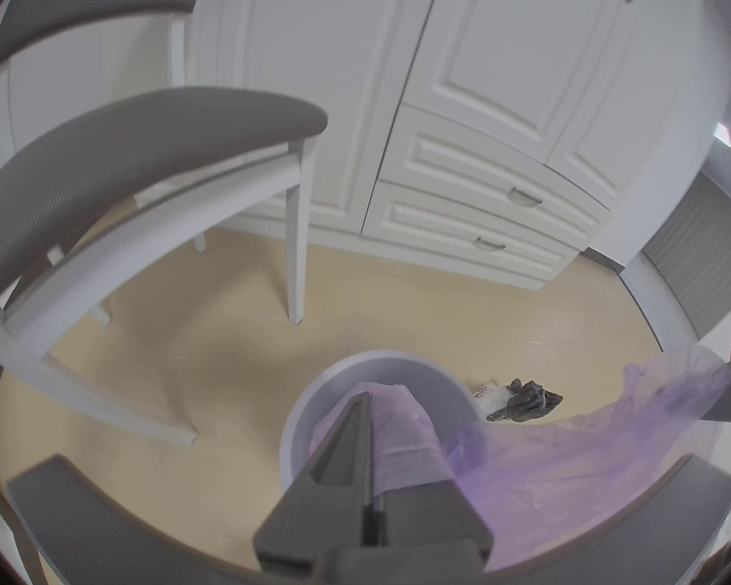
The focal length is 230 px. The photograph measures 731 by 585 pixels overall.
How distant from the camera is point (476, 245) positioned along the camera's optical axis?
66.5 cm

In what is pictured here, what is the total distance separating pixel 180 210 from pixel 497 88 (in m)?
0.581

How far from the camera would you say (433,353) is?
22.08 inches

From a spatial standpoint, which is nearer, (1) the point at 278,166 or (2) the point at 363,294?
(1) the point at 278,166

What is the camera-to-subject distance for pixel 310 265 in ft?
2.136

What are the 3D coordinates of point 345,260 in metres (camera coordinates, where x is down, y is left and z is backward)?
(-0.098, 0.061, -0.697)

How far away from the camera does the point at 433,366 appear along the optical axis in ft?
0.886

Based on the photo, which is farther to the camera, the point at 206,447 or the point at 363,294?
the point at 363,294

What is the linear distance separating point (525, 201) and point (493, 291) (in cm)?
35.3

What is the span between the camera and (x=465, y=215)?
58.5cm

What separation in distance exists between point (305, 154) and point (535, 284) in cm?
96.8

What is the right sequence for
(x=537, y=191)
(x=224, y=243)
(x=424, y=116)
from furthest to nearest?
(x=224, y=243), (x=537, y=191), (x=424, y=116)

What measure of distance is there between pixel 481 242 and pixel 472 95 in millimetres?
419

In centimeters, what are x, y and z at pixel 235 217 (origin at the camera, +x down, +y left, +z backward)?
(-22.6, 40.0, -62.6)

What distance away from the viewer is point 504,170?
466 millimetres

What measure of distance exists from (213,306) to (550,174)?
0.919 metres

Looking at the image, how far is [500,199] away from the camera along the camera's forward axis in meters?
0.529

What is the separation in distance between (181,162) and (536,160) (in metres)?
0.683

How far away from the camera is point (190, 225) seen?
0.522 feet

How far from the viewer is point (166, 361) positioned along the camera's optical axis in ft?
1.267

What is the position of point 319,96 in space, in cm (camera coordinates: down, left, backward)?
(-39.8, 9.6, -37.0)

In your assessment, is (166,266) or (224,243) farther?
(224,243)

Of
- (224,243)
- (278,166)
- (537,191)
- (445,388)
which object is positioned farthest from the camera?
(224,243)
